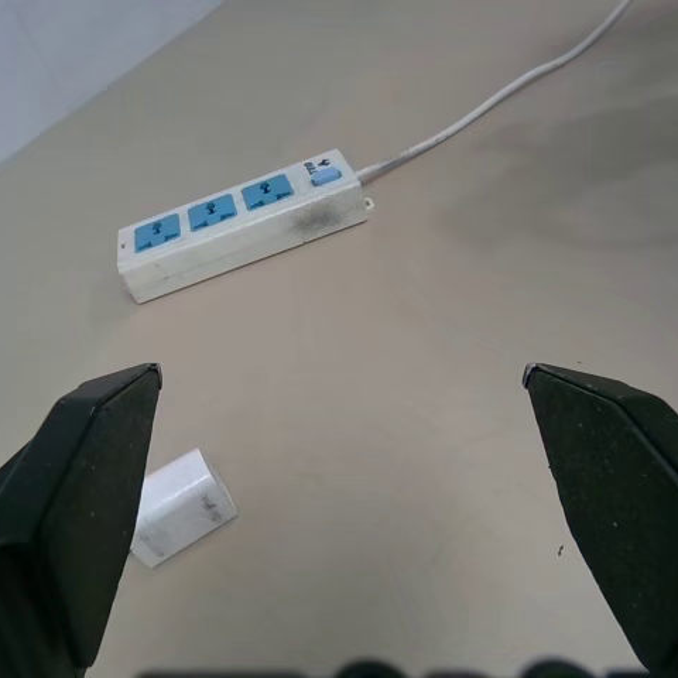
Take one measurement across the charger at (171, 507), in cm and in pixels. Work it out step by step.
True size ≈ 3.9 cm
Edge pixels: (150, 474), (193, 543)
Apparent size = √((193 - 150)² + (543 - 474)²) = 81 px
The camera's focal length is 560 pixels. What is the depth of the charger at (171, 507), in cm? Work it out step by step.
Distance = focal length · true size / apparent size = 560 · 3.9 / 81 = 27.0 cm
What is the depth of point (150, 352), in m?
0.363
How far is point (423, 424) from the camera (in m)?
0.274
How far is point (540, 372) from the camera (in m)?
0.100
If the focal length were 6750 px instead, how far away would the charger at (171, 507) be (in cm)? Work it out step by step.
Distance = focal length · true size / apparent size = 6750 · 3.9 / 81 = 325.0 cm
